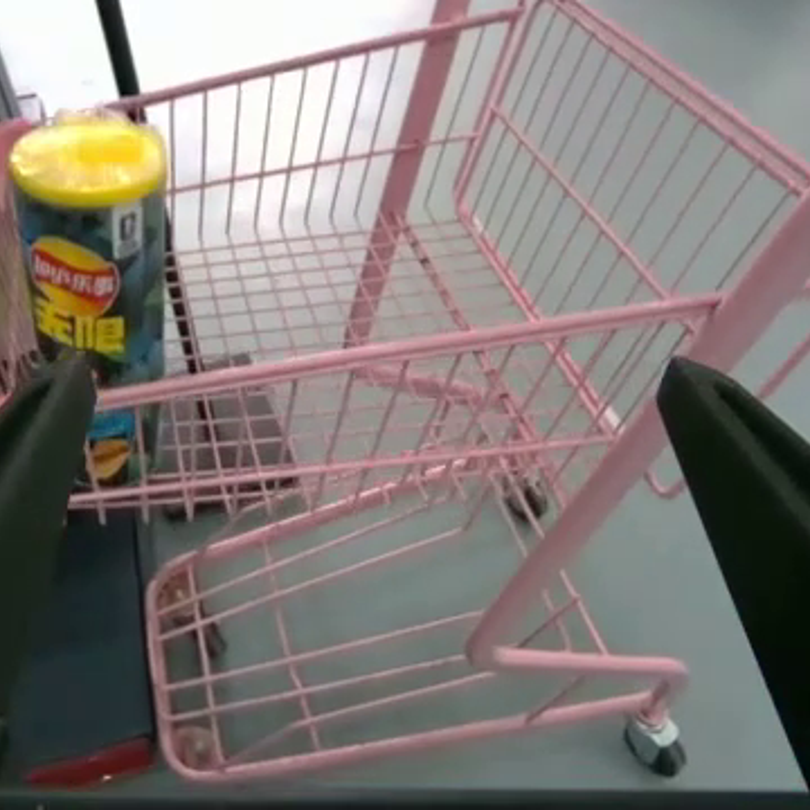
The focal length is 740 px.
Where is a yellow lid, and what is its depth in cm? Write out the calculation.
Position in the image: (86, 160)
Endpoints: (10, 162), (165, 162)
Apparent span = 165 - 10 = 155 px
Real span ≈ 6.5 cm
Depth = focal length · real span / apparent span = 740 · 6.5 / 155 = 31.0 cm
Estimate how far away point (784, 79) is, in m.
2.053
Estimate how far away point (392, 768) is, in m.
0.907
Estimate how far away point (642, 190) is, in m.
1.656
